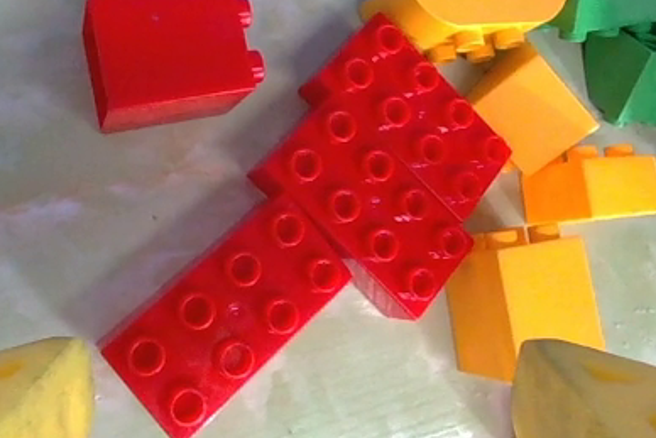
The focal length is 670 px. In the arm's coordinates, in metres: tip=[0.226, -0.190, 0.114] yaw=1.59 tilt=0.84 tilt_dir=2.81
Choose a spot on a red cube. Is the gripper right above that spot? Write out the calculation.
Red cube: at (168, 51)
Spot straight below the gripper: (190, 317)
Offset right in the picture ≈ -0.012 m
Offset up in the picture ≈ 0.065 m
Picture right, in the arm's axes = (cos(yaw), sin(yaw)) = (cos(1.59), sin(1.59)) = (-0.019, 1.000)
Picture up, in the arm's axes = (-sin(yaw), cos(yaw)) = (-1.000, -0.019)
Move = offset right × picture right + offset up × picture up = -0.012 × (-0.019, 1.000) + 0.065 × (-1.000, -0.019) = (-0.065, -0.013) m
New position = tip + move = (0.226, -0.190) + (-0.065, -0.013) = (0.161, -0.203) m
Length of the move = √((-0.065)² + (-0.013)²) = 0.066 m
Lined up (within 0.02 m)? 0.066 ≥ 0.02, so no
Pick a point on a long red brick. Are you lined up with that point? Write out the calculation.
Long red brick: at (234, 318)
Spot straight below the gripper: (190, 317)
Offset right in the picture ≈ 0.012 m
Offset up in the picture ≈ -0.001 m
Picture right, in the arm's axes = (cos(yaw), sin(yaw)) = (cos(1.59), sin(1.59)) = (-0.019, 1.000)
Picture up, in the arm's axes = (-sin(yaw), cos(yaw)) = (-1.000, -0.019)
Move = offset right × picture right + offset up × picture up = 0.012 × (-0.019, 1.000) + (-0.001) × (-1.000, -0.019) = (0.001, 0.012) m
New position = tip + move = (0.226, -0.190) + (0.001, 0.012) = (0.227, -0.178) m
Length of the move = √(0.001² + 0.012²) = 0.012 m
Lined up (within 0.02 m)? 0.012 < 0.02, so yes
